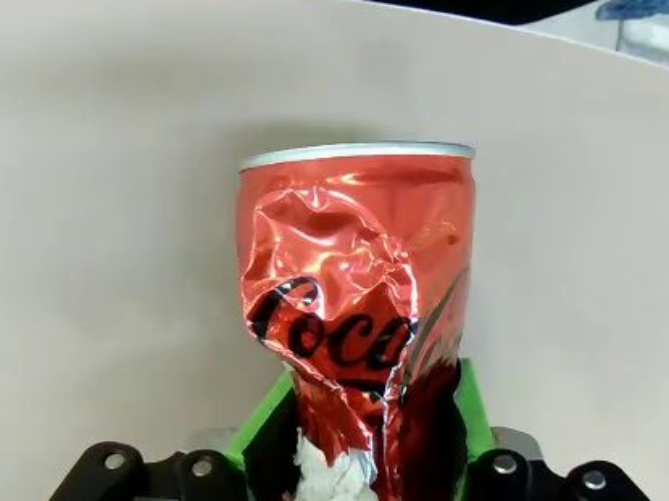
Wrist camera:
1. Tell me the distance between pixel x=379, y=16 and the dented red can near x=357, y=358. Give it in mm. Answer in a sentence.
The distance separating pixel x=379, y=16 and the dented red can near x=357, y=358 is roughly 100 millimetres.
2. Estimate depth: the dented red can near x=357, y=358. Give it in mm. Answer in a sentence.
The dented red can near x=357, y=358 lies at roughly 113 millimetres from the camera.
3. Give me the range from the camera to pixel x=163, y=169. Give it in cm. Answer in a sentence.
The distance between the lens and pixel x=163, y=169 is 15.4 centimetres.
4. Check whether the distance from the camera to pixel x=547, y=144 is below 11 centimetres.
no
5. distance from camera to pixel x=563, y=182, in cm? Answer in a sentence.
The camera is separated from pixel x=563, y=182 by 17.8 centimetres.
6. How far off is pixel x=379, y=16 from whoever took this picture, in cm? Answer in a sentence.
Pixel x=379, y=16 lies at roughly 15.9 centimetres from the camera.
